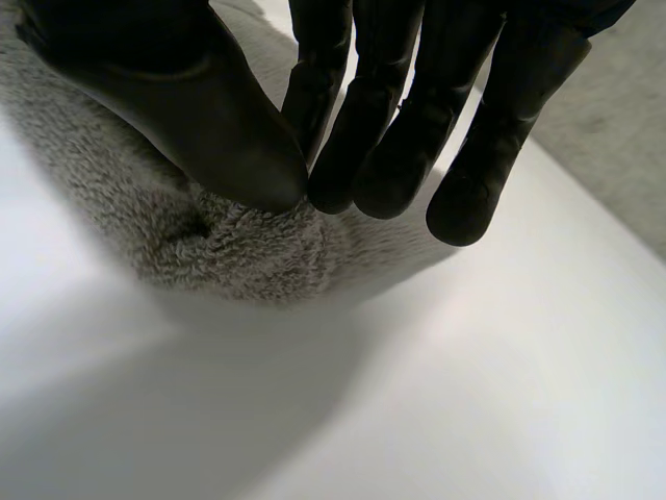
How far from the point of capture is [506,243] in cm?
33.1

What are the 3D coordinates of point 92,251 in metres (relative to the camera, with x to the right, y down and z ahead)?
(-0.084, 0.002, 0.145)

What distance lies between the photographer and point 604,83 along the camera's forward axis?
0.58 m

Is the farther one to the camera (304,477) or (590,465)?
(590,465)

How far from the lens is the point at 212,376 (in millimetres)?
139

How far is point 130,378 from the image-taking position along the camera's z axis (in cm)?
12.7

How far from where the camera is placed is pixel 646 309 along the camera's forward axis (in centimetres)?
40.3

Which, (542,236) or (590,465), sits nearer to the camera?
(590,465)

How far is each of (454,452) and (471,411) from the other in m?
0.03

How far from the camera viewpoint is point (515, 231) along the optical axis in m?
0.36

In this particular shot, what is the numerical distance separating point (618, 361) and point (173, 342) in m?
0.31

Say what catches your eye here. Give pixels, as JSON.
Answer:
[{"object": "towel", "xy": [230, 245]}]

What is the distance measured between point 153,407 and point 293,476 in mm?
50

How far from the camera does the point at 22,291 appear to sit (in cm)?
12.6

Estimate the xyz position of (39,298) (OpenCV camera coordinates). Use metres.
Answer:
(-0.091, 0.016, 0.128)

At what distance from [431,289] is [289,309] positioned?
98 millimetres

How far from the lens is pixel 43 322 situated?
4.90 inches

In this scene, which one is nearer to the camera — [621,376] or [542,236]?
[621,376]
